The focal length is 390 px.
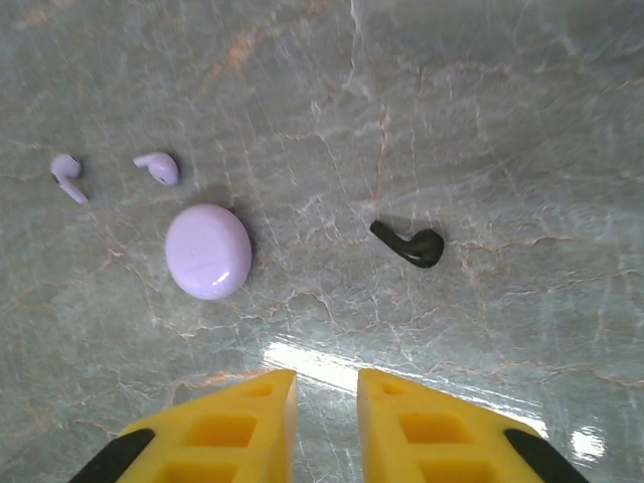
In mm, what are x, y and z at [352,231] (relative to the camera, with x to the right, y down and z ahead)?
(12, -3, 182)

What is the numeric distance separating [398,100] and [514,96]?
0.045 metres

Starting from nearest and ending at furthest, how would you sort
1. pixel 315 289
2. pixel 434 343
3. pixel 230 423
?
1. pixel 230 423
2. pixel 434 343
3. pixel 315 289

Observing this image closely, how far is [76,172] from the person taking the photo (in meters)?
0.252

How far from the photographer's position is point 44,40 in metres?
0.255

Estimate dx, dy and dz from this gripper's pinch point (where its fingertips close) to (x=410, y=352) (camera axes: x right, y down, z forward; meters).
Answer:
(0.038, 0.017, 0.084)

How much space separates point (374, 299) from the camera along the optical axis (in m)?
0.181

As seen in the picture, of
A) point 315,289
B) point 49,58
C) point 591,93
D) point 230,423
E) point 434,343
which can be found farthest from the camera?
point 49,58

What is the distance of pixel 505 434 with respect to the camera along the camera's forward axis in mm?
61

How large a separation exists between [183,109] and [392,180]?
124 millimetres

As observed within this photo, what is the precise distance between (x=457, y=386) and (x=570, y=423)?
43 millimetres

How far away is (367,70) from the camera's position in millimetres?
170

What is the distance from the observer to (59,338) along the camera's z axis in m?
0.288

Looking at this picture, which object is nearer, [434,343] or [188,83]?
[434,343]

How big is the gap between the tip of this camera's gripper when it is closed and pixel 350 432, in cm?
12.0

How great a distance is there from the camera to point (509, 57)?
147mm

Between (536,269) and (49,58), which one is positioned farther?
(49,58)

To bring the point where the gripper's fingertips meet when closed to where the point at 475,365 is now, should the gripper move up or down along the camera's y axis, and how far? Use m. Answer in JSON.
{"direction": "down", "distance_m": 0.019}

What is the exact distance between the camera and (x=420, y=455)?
0.057 metres

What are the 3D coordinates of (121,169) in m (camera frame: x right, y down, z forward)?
(-0.126, -0.042, 0.240)

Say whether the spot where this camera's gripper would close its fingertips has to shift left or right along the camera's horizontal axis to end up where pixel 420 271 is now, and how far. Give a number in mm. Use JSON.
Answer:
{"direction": "right", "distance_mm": 41}

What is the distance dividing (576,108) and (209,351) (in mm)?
213

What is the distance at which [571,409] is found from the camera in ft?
0.502

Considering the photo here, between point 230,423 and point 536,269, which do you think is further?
point 536,269

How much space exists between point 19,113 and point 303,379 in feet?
0.888

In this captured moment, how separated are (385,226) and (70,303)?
23.9cm

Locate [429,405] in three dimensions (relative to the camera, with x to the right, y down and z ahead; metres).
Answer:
(0.019, 0.030, 0.071)
